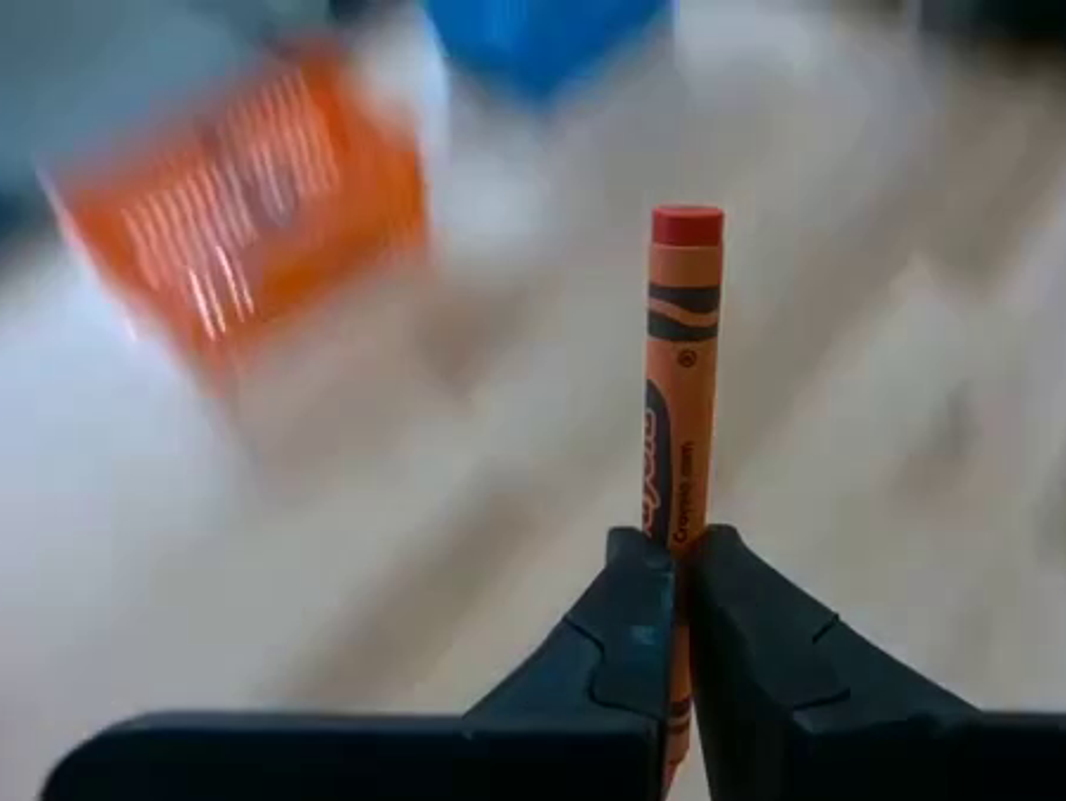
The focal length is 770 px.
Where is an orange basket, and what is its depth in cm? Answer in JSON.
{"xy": [238, 209], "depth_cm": 39.8}
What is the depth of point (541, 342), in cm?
33.3
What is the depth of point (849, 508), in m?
0.279
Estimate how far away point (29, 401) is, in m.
0.339
